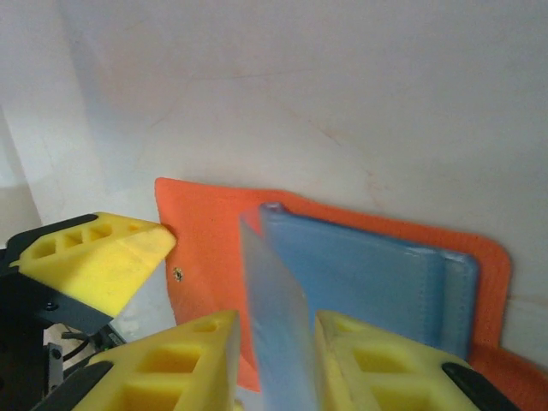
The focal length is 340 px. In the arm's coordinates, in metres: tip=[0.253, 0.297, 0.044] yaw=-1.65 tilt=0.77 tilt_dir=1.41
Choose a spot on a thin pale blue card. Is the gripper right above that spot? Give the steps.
Thin pale blue card: at (278, 299)
Going straight down, the gripper lands at: (331, 284)
Error right in the image ≈ -0.024 m
Error up in the image ≈ -0.019 m
Image right, in the arm's axes = (cos(yaw), sin(yaw)) = (cos(-1.65), sin(-1.65)) = (-0.079, -0.997)
Image up, in the arm's axes = (-sin(yaw), cos(yaw)) = (0.997, -0.079)
Move = error right × image right + error up × image up = -0.024 × (-0.079, -0.997) + (-0.019) × (0.997, -0.079) = (-0.017, 0.025) m
Goal = tip + move = (0.253, 0.297) + (-0.017, 0.025) = (0.236, 0.322) m
Length of the move = √((-0.017)² + 0.025²) = 0.030 m
Lined up (within 0.02 m)? 0.030 ≥ 0.02, so no
